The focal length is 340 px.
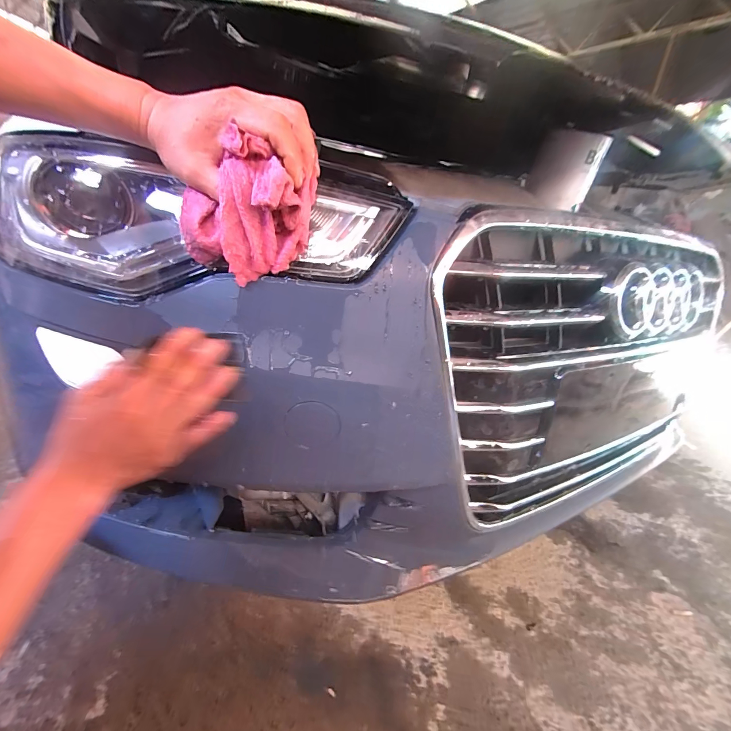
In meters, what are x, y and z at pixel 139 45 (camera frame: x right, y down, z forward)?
(-0.321, -0.455, 0.481)

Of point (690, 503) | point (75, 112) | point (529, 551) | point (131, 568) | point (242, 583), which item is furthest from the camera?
point (690, 503)

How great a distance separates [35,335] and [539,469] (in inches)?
25.90

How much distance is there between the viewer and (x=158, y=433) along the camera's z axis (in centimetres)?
32.0

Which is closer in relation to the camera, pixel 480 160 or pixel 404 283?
pixel 404 283

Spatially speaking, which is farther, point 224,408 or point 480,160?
point 480,160

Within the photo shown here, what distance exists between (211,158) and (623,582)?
1.107 m

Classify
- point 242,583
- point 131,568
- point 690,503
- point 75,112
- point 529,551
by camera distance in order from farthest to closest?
1. point 690,503
2. point 529,551
3. point 131,568
4. point 242,583
5. point 75,112

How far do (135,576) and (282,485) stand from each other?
23.16 inches

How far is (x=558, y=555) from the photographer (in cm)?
83.3

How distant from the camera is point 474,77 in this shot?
54.3 centimetres

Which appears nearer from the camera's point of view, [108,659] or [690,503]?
[108,659]

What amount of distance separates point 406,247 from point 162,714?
2.453ft

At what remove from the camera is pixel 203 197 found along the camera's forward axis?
12.24 inches

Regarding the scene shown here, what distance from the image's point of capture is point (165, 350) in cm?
31.8

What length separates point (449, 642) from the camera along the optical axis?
62.8 centimetres

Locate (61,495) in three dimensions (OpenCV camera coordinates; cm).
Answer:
(-26.5, 11.4, 29.5)

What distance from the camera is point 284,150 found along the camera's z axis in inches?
10.96

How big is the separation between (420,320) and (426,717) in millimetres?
620

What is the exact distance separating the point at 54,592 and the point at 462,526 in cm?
79.9

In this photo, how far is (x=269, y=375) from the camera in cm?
33.7

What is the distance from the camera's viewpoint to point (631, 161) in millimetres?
810

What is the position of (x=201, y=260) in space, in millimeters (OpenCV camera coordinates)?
(-156, -100, 321)
